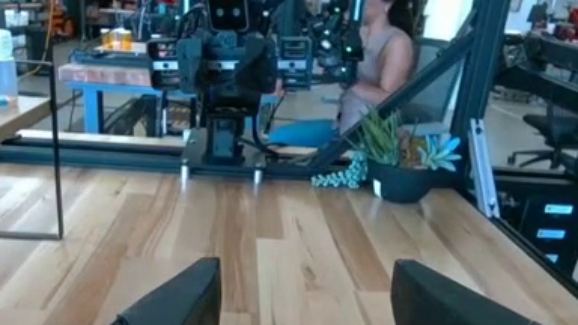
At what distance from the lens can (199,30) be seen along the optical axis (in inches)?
25.52

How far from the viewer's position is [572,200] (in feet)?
2.593

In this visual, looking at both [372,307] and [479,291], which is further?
[479,291]

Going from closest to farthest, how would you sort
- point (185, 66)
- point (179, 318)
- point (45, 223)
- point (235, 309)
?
point (179, 318), point (235, 309), point (45, 223), point (185, 66)

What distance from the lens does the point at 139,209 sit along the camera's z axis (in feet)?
1.938

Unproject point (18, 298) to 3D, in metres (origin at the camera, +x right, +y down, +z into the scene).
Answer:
(-0.228, 0.115, 0.393)

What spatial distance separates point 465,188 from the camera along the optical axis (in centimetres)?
75.6

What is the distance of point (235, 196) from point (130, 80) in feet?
3.979

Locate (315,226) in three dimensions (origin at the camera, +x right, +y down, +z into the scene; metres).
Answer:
(0.032, 0.078, 0.592)

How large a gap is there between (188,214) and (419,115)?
0.368 m

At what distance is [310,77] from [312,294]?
25.2 cm

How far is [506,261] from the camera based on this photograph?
21.67 inches

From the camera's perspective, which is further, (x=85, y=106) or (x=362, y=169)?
(x=85, y=106)

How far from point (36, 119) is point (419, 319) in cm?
42.5

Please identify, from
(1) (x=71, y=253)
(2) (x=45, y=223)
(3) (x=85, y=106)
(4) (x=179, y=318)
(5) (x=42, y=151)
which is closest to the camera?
(4) (x=179, y=318)

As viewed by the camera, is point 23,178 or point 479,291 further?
point 23,178

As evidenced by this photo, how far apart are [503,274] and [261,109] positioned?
423 millimetres

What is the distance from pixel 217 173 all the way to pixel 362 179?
21.5 cm

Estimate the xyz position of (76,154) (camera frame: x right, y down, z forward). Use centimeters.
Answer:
(-31.8, -1.2, 71.8)

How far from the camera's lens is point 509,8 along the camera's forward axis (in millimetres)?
690

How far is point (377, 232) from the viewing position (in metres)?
0.594

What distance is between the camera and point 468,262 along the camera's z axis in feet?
1.774

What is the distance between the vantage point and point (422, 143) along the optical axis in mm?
669
